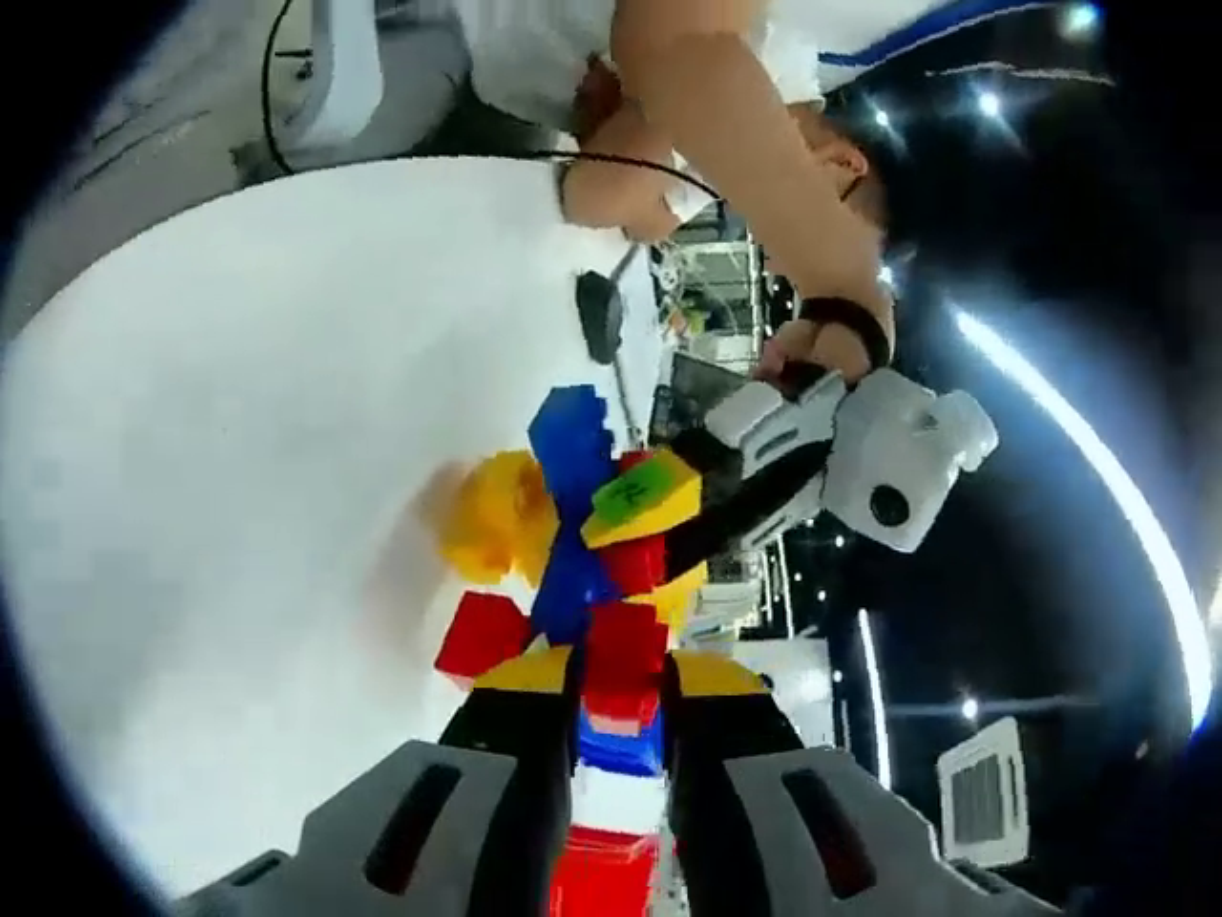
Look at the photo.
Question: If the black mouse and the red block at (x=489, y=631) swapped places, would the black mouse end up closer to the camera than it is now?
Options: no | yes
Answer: yes

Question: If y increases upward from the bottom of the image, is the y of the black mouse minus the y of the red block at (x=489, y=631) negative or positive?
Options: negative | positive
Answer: positive

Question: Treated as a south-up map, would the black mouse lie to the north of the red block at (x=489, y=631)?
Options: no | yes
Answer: no

